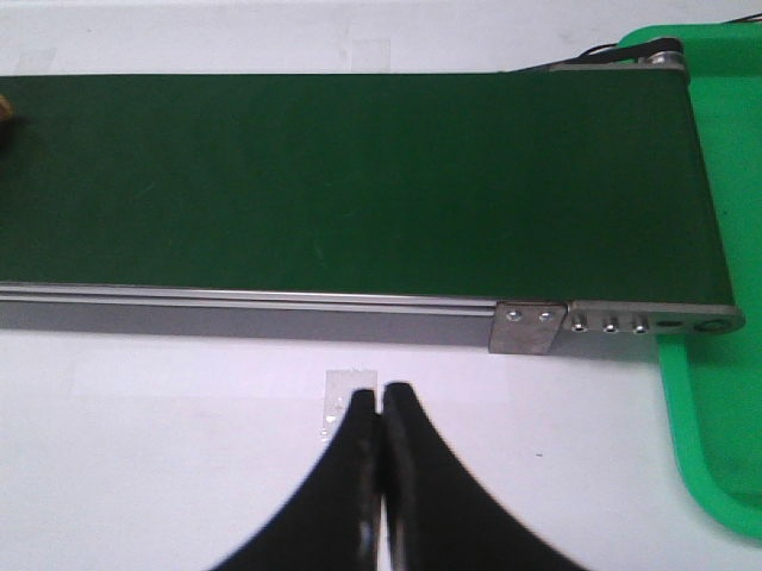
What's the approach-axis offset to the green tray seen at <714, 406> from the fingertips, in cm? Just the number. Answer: 17.7
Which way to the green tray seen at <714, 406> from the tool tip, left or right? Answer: right
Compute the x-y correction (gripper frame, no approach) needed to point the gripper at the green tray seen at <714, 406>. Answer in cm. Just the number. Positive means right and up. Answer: (17.8, -10.9)
